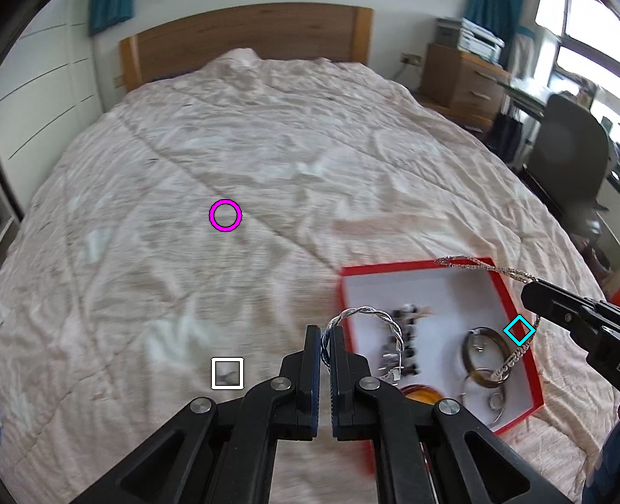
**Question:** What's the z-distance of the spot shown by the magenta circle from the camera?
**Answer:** 355 millimetres

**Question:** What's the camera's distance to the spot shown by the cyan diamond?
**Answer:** 215 millimetres

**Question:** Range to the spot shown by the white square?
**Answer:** 214 millimetres

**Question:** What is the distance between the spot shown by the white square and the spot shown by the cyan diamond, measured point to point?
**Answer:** 324 millimetres

